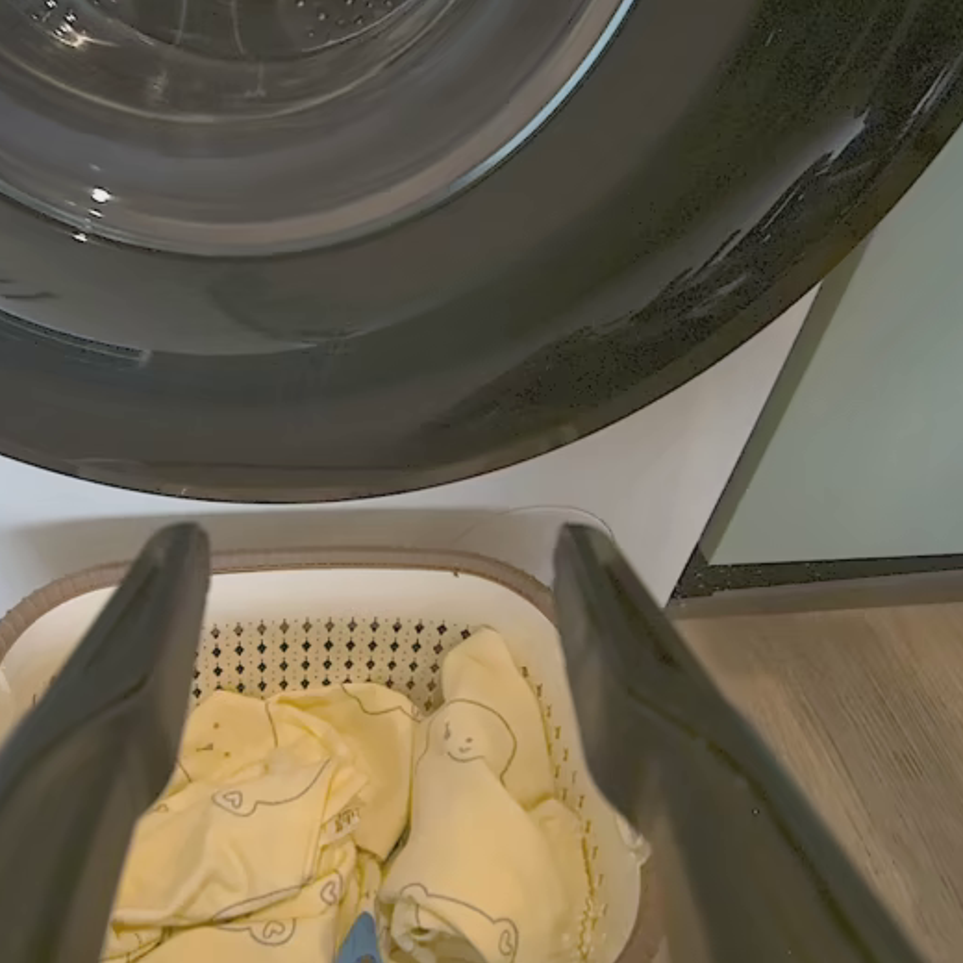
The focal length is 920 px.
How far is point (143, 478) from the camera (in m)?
0.423
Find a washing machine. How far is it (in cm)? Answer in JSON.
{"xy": [89, 160], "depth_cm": 36.9}
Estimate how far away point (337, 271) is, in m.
0.377
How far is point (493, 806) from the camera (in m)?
0.408
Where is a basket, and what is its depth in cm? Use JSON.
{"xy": [328, 617], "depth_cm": 50.5}
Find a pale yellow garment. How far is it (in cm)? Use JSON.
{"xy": [486, 876], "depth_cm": 38.8}
